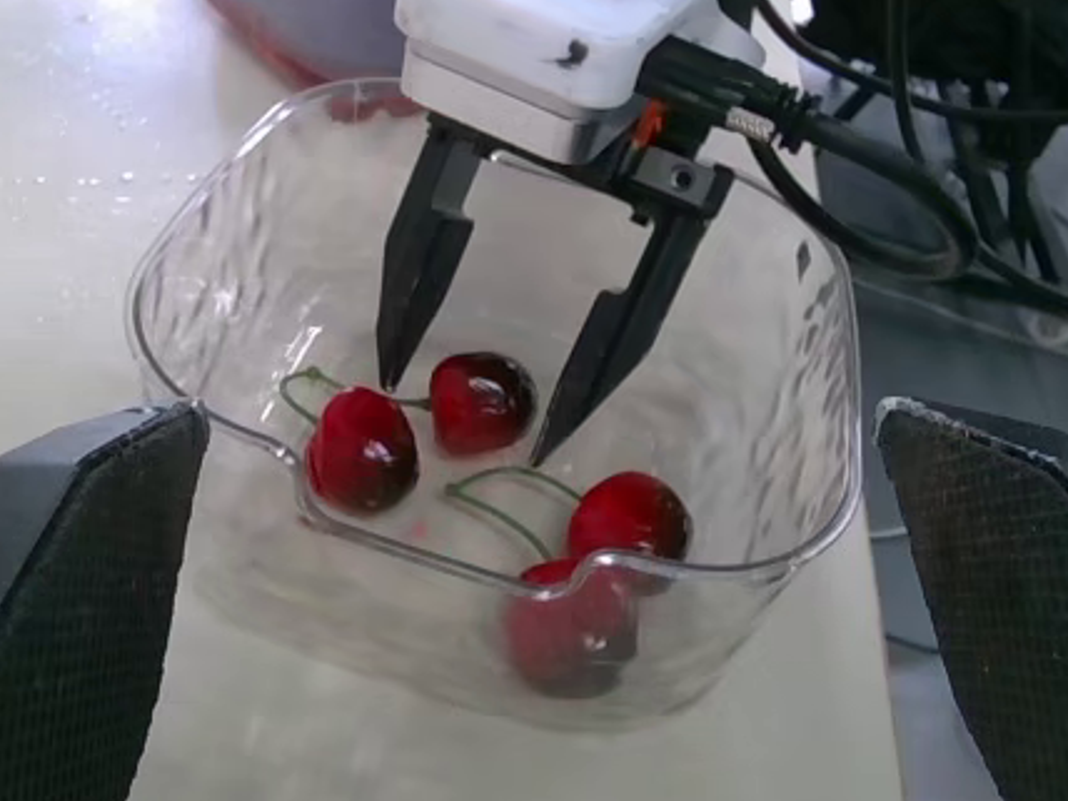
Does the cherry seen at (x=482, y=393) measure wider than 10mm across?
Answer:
yep
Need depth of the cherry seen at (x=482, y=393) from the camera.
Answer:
approx. 265mm
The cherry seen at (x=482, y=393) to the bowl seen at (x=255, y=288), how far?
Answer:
approx. 83mm
